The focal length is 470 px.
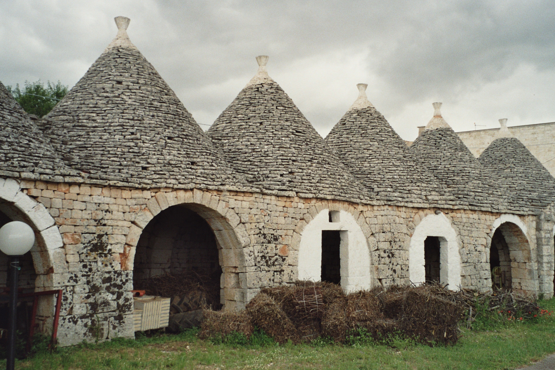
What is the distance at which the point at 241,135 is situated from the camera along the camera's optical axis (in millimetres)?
11363

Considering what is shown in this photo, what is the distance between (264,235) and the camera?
952cm

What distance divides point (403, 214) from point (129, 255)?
6.70 meters

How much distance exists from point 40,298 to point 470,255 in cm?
1023

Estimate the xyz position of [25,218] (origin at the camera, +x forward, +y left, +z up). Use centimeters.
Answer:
(727, 383, -50)

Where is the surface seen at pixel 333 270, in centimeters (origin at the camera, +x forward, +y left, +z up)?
(1369, -164, -248)

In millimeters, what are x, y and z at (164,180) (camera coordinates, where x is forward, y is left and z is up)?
(8411, 1999, 81)

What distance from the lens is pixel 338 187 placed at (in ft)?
35.4

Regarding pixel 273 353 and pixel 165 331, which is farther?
pixel 165 331

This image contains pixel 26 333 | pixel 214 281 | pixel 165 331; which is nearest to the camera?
pixel 26 333

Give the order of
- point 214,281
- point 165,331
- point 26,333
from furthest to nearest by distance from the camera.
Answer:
point 214,281
point 165,331
point 26,333

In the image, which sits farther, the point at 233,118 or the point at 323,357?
the point at 233,118

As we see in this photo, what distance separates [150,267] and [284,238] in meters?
3.26

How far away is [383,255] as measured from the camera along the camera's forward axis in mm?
11086

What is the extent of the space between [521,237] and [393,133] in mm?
5036

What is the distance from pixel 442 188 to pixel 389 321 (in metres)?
5.58

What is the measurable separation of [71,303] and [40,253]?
90 cm

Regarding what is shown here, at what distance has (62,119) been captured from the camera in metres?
9.30

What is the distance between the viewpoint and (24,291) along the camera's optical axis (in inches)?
330

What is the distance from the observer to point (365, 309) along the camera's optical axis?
8.49 meters

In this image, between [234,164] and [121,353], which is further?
[234,164]

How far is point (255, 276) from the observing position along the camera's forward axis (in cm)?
929

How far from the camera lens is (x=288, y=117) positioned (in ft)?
38.4
